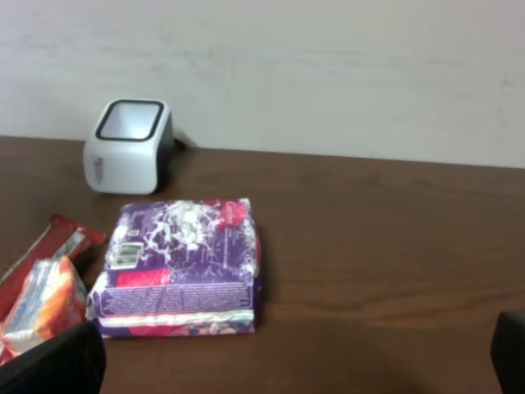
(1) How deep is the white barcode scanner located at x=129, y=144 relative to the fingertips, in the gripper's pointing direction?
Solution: 37 cm more.
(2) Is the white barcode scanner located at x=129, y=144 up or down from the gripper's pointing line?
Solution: To aim directly at the white barcode scanner located at x=129, y=144, the end effector must shift, in its own frame, down.
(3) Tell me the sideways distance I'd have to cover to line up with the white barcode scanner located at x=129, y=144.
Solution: Something like 19 cm left.
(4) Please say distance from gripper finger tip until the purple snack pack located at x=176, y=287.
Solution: The fingertips are 19 cm from the purple snack pack located at x=176, y=287.
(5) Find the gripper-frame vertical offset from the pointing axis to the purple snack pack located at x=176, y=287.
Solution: The up/down offset of the purple snack pack located at x=176, y=287 from the tool axis, in the gripper's own frame, is 9 cm down.
